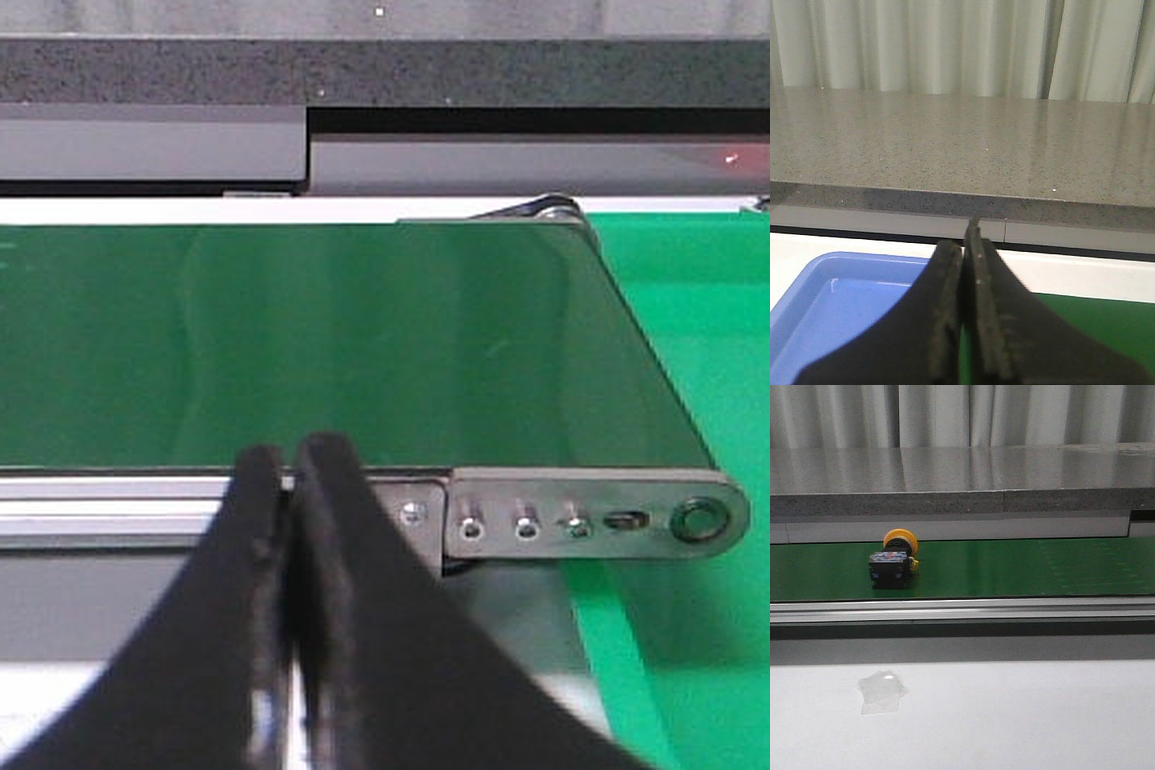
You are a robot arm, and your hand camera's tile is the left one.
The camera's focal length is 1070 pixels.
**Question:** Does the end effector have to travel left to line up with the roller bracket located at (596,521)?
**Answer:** No.

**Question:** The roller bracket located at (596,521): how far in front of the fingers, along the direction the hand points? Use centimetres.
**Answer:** 14.9

